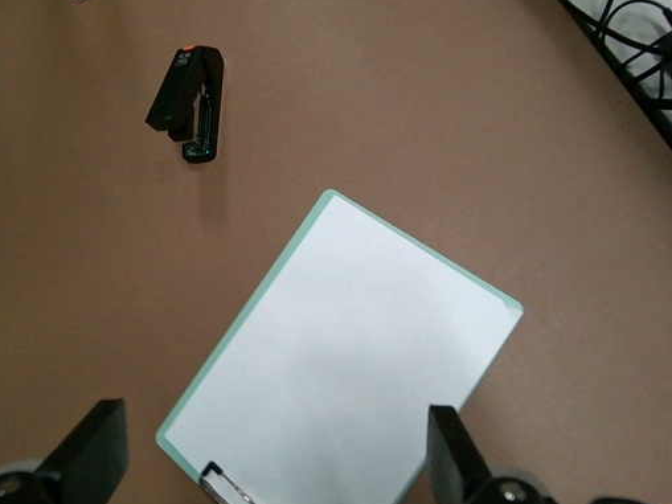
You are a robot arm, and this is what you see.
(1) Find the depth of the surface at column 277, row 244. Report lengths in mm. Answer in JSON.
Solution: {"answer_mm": 528}
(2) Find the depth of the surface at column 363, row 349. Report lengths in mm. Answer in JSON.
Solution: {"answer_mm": 480}
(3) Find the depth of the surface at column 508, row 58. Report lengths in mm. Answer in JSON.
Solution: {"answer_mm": 513}
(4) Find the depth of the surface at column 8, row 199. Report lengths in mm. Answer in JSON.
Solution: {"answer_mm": 638}
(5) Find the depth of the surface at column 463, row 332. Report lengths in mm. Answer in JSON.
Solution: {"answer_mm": 462}
